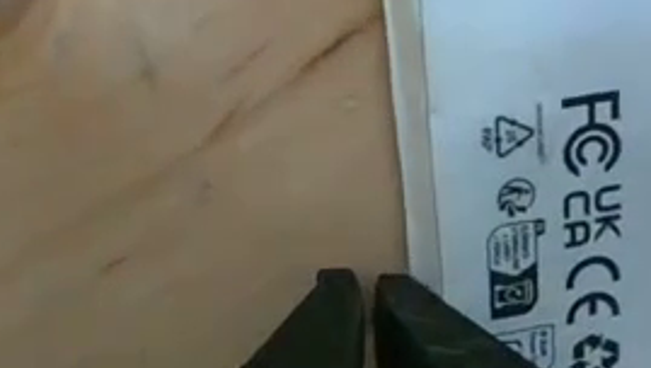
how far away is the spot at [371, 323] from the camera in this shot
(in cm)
10.1 centimetres.
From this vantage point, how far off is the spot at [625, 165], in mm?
108 millimetres.
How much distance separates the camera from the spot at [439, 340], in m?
0.083 metres.
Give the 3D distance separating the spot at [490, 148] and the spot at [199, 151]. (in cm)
3.8 centimetres.
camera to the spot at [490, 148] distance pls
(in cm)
10.4 centimetres.
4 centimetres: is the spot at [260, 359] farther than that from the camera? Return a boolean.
True
